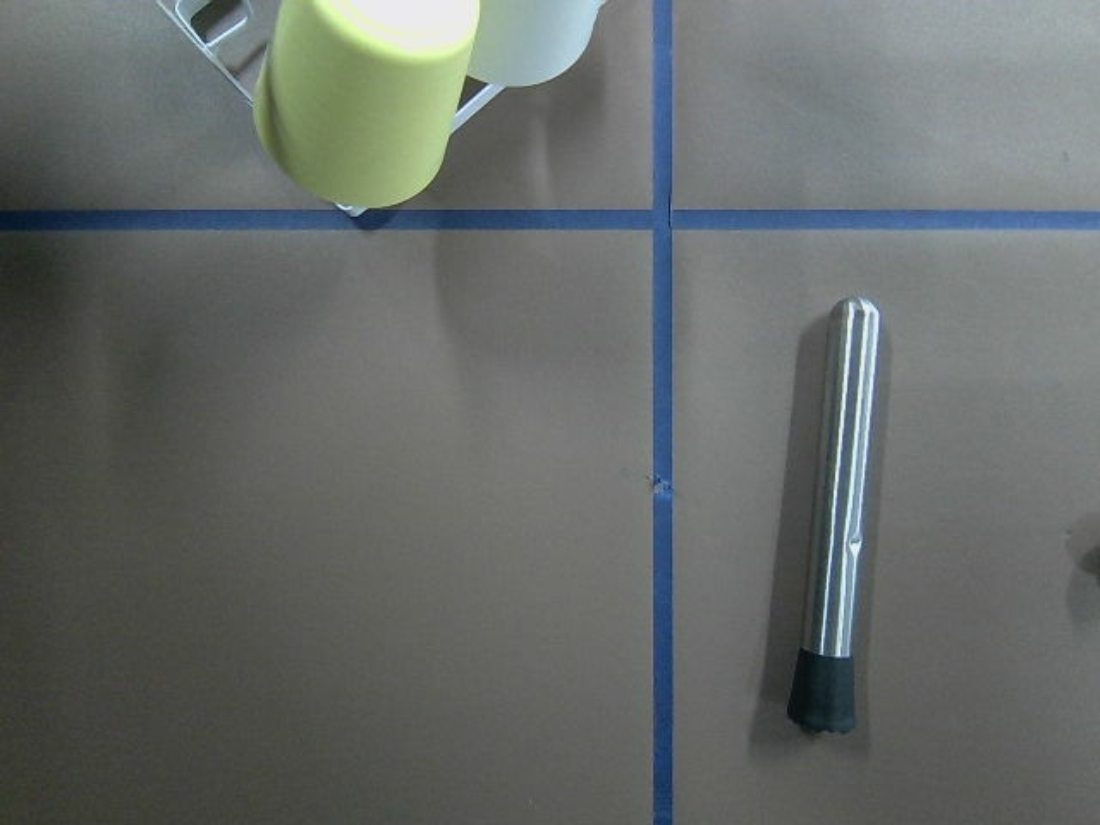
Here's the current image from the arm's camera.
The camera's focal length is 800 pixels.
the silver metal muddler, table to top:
2.1 cm
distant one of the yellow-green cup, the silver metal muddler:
the silver metal muddler
